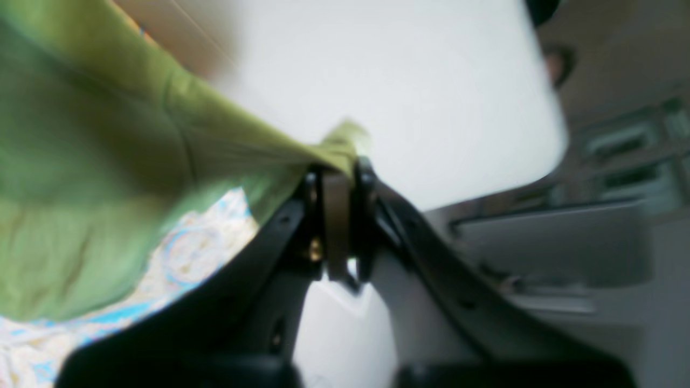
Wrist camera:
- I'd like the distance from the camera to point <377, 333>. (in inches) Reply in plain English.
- About 30.5in from the camera.
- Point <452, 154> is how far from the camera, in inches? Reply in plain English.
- 21.0in from the camera.
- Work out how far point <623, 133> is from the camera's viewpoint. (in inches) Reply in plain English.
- Looks like 93.1in.
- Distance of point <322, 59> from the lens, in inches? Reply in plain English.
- Roughly 17.9in.
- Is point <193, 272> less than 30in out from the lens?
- yes
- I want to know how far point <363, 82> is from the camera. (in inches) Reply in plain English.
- It's 18.4in away.
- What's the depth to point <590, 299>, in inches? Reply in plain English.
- Estimated at 42.7in.
